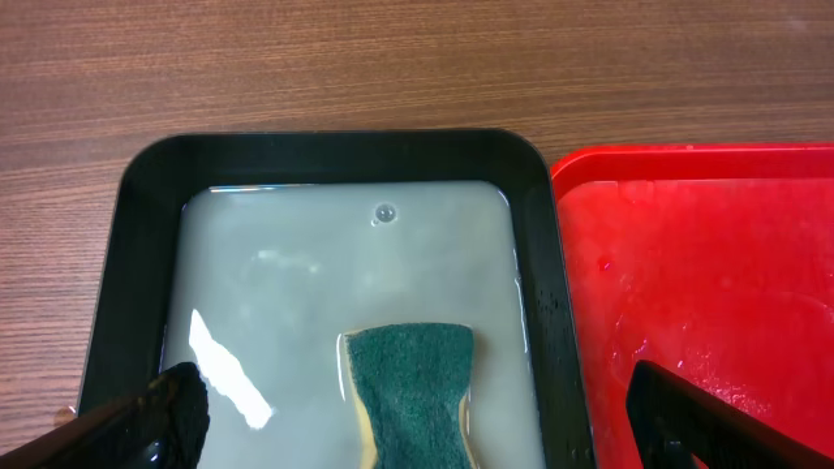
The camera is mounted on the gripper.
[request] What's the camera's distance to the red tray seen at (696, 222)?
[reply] Roughly 0.229 m.
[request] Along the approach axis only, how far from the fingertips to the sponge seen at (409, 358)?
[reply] Roughly 0.065 m.
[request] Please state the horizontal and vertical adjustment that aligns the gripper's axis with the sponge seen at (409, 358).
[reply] 0.003 m left and 0.051 m down.
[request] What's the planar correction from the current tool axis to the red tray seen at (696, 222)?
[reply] 0.152 m right and 0.022 m down.
